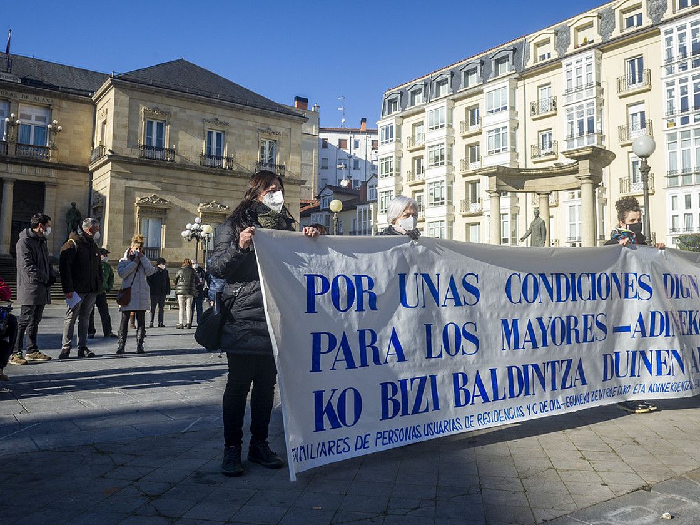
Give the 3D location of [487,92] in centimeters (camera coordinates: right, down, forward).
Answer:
(1054, -1302, 4104)

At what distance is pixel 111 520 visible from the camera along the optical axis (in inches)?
108

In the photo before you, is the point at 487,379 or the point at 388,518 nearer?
the point at 388,518

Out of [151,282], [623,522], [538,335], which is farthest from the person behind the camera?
[151,282]

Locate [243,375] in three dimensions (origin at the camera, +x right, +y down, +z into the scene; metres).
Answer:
(-0.68, 0.72, 3.44)

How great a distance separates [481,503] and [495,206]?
14.8m

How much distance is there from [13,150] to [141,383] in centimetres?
3406

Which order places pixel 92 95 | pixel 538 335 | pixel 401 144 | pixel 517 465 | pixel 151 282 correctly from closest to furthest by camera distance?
pixel 517 465 < pixel 538 335 < pixel 151 282 < pixel 92 95 < pixel 401 144

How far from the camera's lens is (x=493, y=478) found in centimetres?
340

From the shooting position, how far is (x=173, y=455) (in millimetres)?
3782

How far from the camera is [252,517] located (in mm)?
2779

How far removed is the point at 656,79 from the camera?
32015mm

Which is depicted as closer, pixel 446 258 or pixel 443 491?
pixel 443 491

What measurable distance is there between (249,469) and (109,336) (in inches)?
386

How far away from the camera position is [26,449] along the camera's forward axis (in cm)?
390

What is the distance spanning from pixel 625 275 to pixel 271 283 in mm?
3646

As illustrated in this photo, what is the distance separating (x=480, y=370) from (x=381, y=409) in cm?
95

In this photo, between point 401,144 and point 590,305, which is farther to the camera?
point 401,144

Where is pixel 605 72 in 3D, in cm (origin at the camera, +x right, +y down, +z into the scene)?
(1651, -1230, 3457)

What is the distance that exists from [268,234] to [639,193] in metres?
34.1

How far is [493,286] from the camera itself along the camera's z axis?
4351mm

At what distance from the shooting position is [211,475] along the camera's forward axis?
11.1 feet

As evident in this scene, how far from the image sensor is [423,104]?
47.1m
